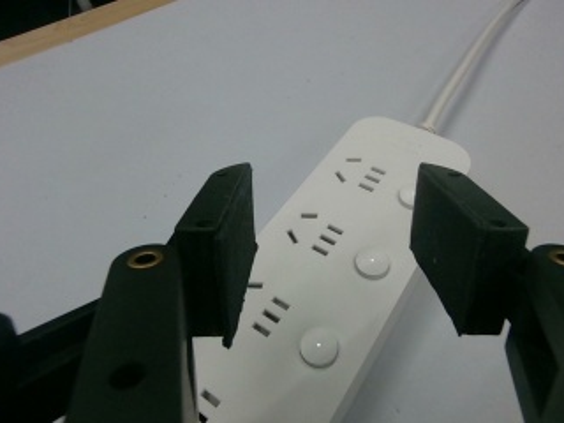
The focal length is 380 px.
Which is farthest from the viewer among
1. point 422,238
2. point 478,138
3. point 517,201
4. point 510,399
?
point 478,138

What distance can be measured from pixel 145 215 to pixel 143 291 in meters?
0.174

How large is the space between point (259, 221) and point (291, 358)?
9.4 cm

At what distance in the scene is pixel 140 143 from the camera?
273 millimetres

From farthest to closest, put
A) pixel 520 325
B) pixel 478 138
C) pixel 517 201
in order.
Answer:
pixel 478 138 > pixel 517 201 > pixel 520 325

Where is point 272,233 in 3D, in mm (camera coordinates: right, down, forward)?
(-4, 10, 176)

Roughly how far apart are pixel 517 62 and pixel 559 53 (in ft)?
0.124

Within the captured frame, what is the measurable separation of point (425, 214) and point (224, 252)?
0.054m

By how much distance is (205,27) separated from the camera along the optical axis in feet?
1.196

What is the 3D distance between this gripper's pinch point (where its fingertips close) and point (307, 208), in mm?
75

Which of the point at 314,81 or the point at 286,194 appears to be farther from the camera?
the point at 314,81

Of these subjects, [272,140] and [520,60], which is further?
[520,60]

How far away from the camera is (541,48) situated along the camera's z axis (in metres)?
0.297

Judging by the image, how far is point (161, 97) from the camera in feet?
0.993

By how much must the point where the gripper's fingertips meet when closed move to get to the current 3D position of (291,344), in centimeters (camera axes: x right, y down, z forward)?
(-0.8, 5.5, 3.7)

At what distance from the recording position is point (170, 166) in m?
0.255

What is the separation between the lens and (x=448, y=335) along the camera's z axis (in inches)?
6.64

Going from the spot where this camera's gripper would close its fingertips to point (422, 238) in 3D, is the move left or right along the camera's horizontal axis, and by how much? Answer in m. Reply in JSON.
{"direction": "right", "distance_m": 0.026}

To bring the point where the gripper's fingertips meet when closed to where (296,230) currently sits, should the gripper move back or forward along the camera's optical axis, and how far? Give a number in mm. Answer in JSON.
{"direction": "forward", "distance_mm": 68}

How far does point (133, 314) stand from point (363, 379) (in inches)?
4.98

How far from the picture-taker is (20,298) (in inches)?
8.19

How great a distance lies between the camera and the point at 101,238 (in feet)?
0.741

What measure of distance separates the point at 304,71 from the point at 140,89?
13.2cm

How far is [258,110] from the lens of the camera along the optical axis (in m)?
0.280

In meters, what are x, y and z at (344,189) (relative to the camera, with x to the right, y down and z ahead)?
(0.031, -0.011, 0.186)

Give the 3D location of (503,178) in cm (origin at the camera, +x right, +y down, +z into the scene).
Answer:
(13.2, -1.9, 21.9)
